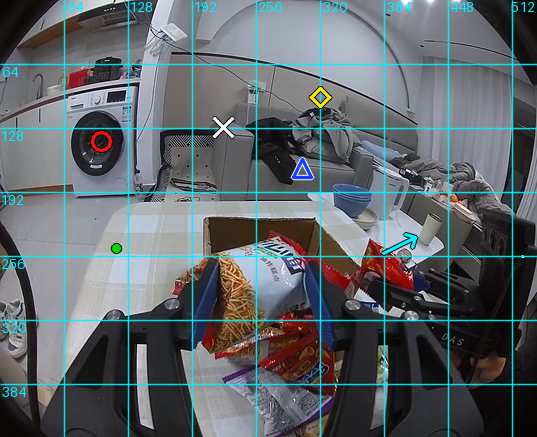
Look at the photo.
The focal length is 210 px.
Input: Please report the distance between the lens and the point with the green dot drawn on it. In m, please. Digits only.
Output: 0.44
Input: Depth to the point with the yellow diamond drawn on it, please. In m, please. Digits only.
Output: 2.75
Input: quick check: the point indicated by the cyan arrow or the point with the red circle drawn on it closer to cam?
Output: point indicated by the cyan arrow
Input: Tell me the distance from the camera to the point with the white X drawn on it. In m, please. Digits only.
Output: 2.04
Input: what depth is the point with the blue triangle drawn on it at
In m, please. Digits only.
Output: 2.17
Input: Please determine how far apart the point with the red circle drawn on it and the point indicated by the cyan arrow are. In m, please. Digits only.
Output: 2.85
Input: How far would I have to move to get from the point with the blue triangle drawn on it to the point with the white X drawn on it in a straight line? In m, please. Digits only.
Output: 0.94
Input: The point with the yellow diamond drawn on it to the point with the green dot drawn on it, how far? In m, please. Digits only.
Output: 3.22
